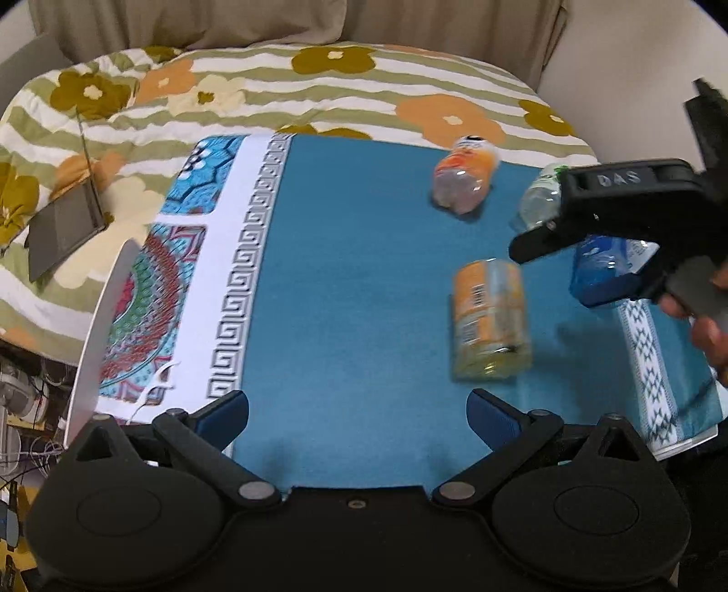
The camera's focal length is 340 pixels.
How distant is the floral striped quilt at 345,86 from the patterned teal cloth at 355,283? 30.3 inches
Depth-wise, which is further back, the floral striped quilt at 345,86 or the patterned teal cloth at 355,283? the floral striped quilt
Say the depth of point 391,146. 15.3 inches
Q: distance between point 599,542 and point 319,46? 51.3 inches
